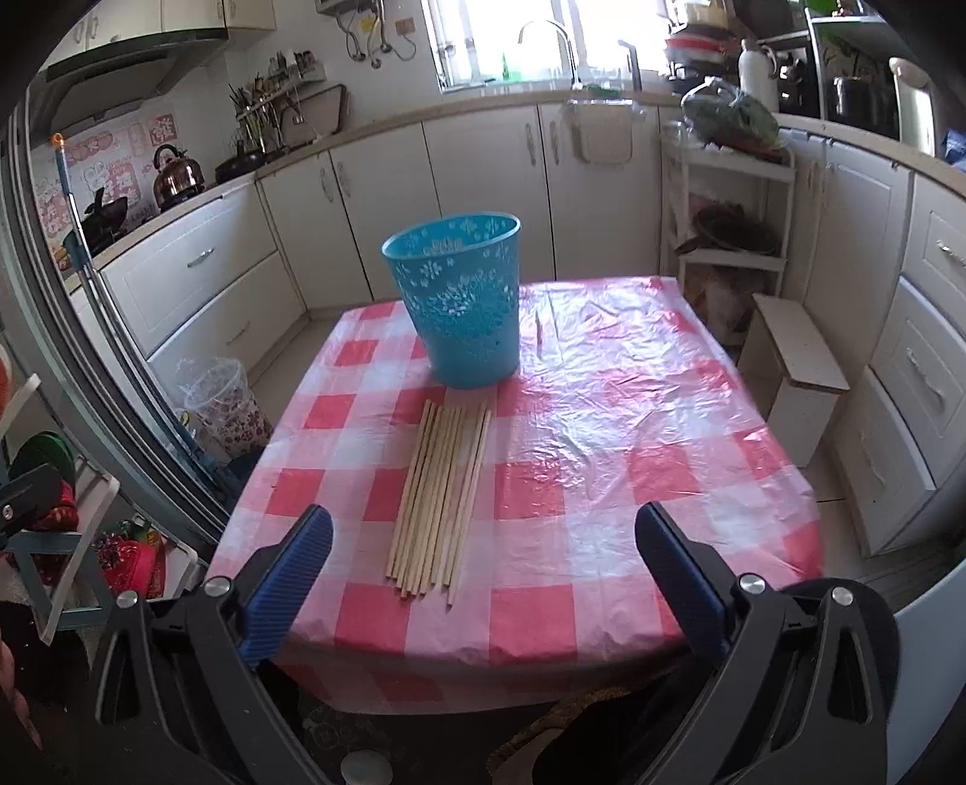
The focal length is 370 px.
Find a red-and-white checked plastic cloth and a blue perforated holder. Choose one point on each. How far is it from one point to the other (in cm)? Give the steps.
Red-and-white checked plastic cloth: at (625, 407), depth ≈ 33.4 cm
Blue perforated holder: at (454, 268), depth ≈ 28.8 cm
Gap in the image plane ≈ 19.5 cm
Depth gap = 33.4 - 28.8 = 4.6 cm
Distance = √(gap in the image plane² + depth gap²) = √(19.5² + 4.6²) = 20.0 cm
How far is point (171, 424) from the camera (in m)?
0.604
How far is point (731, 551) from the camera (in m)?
0.202
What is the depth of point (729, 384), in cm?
32.3
